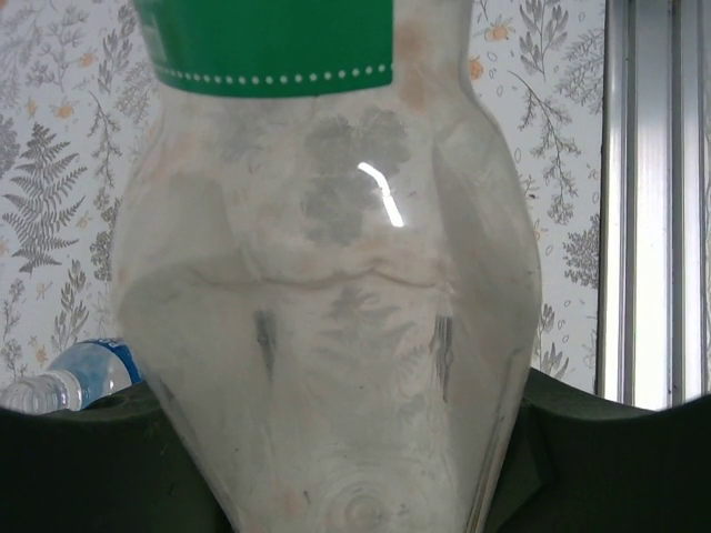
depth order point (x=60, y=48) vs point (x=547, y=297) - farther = Point (x=60, y=48)
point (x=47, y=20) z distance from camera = 47 cm
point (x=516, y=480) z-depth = 7 cm
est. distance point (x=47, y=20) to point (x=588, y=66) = 54 cm
